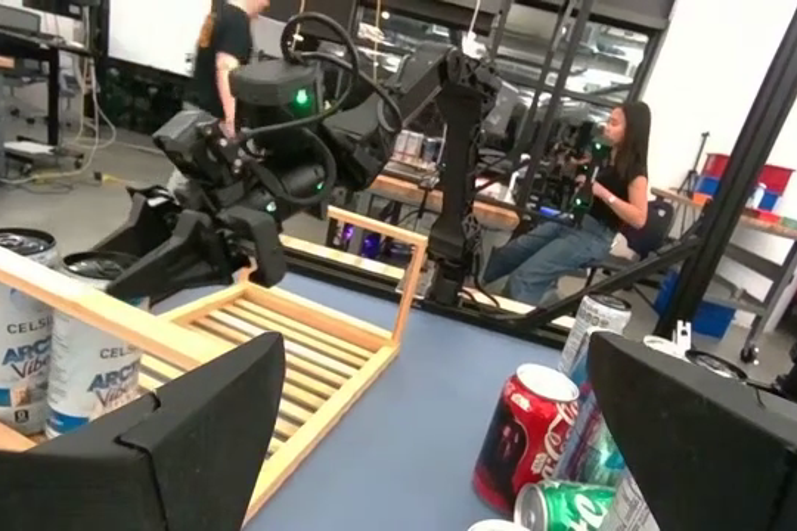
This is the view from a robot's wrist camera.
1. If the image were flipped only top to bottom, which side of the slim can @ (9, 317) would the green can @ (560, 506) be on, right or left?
right
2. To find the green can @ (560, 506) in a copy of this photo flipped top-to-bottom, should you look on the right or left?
right
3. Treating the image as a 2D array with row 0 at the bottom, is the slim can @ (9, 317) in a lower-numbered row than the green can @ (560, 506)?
no
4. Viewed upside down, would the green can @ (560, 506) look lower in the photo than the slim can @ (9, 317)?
no
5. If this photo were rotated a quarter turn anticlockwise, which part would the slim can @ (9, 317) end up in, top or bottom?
bottom
